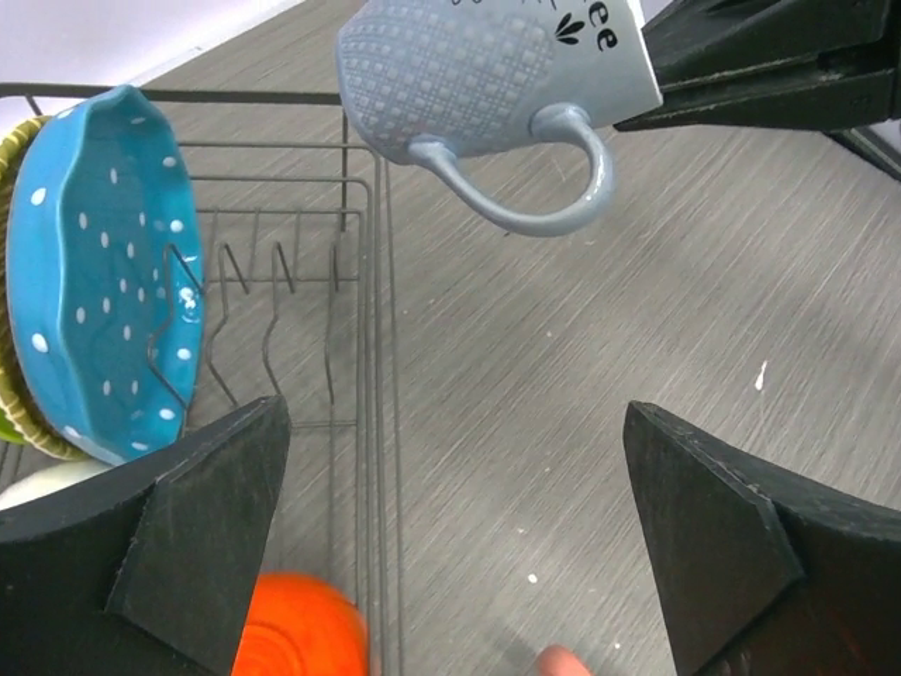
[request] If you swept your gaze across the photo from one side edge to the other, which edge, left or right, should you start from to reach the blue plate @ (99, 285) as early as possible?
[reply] left
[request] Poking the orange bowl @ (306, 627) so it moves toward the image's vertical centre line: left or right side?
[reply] left
